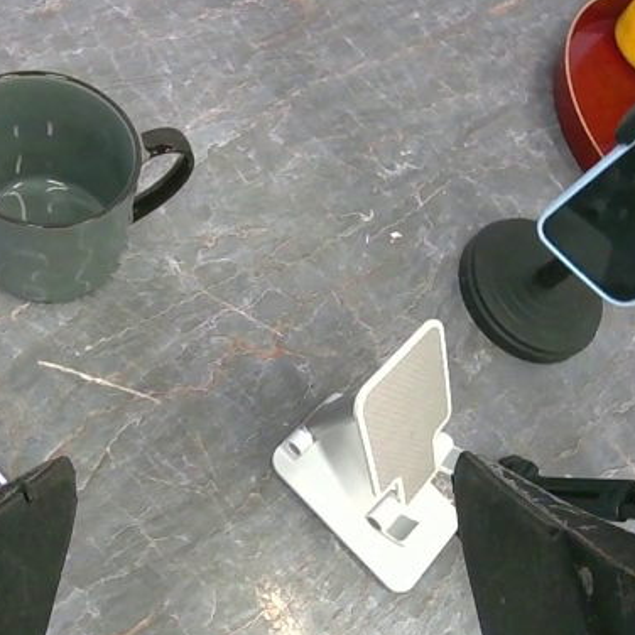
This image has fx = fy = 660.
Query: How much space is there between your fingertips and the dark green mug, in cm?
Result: About 28.0 centimetres.
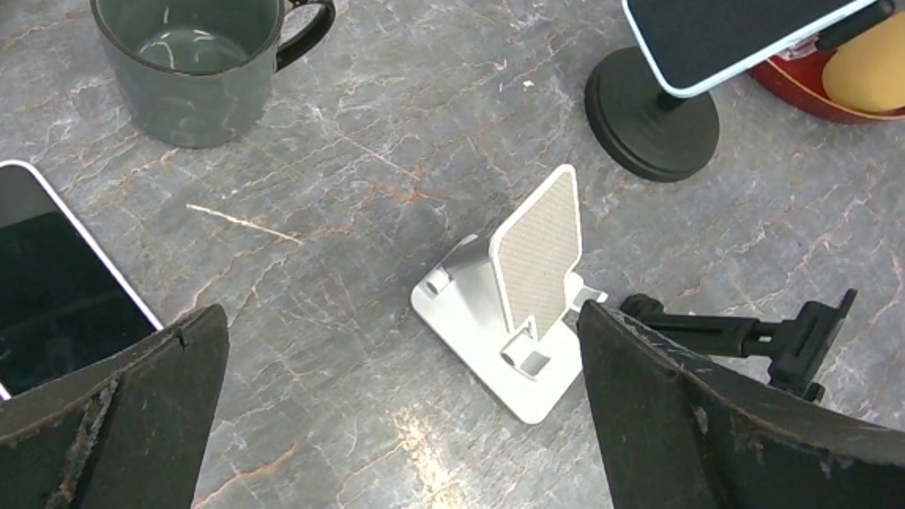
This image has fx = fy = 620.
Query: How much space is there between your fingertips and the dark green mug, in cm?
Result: About 27.9 centimetres.
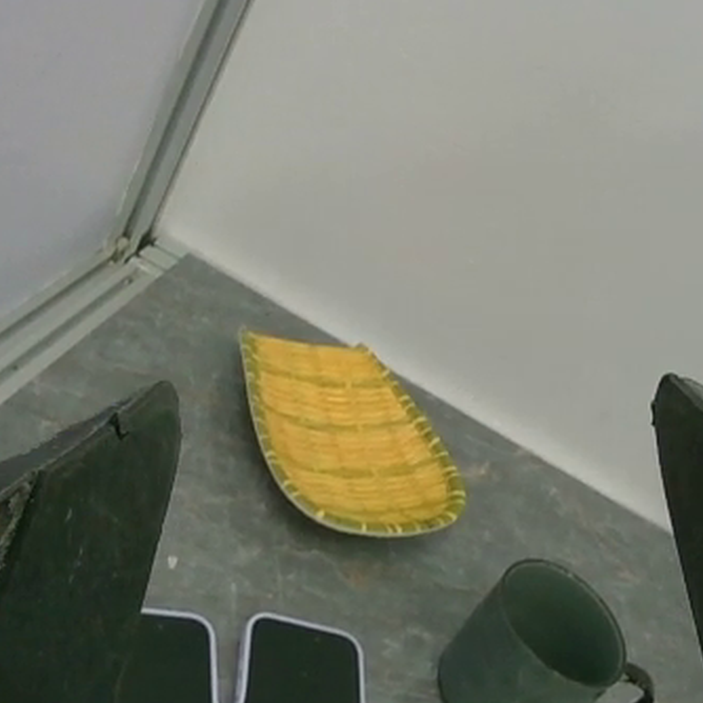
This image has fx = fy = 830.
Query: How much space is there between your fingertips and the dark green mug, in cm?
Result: About 44.0 centimetres.
